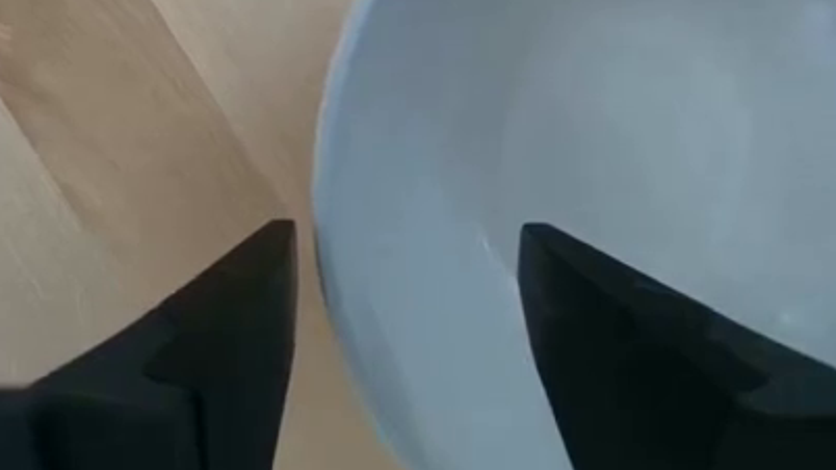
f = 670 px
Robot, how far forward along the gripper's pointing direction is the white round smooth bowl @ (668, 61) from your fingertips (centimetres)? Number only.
5.8

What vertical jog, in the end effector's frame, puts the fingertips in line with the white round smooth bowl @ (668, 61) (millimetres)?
20 up

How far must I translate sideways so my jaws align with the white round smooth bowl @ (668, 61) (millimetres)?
67 to the right

